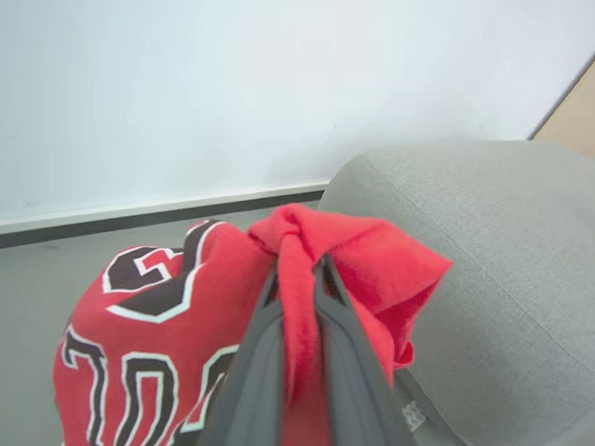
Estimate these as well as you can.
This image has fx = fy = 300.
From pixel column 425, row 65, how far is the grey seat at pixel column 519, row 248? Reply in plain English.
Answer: Going straight from pixel column 425, row 65 to the grey seat at pixel column 519, row 248 covers 59.7 cm.
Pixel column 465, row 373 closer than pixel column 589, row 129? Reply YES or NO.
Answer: YES.
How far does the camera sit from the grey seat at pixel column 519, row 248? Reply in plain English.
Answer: The estimated depth of the grey seat at pixel column 519, row 248 from the camera is 44.5 cm.
